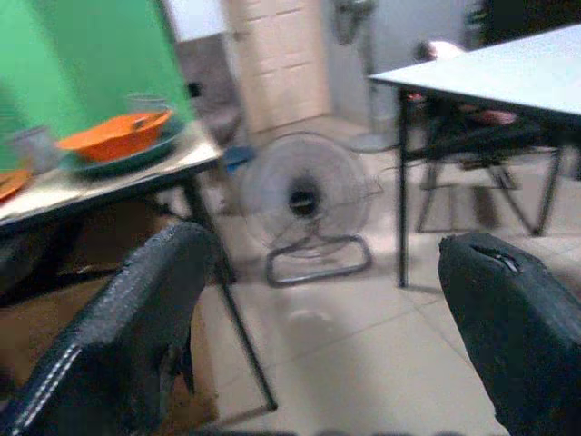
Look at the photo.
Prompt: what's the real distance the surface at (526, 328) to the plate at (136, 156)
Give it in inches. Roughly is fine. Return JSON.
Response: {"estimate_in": 25}

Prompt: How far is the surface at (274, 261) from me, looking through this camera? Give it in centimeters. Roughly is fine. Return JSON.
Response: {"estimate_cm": 146}

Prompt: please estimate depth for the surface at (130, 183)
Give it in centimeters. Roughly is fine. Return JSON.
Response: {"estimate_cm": 57}

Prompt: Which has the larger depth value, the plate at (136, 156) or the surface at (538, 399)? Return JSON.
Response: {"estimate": "plate at (136, 156)"}

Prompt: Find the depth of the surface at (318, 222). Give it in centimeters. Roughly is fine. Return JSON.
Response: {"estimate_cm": 126}

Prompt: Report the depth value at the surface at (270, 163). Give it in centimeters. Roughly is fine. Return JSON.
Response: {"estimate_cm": 119}

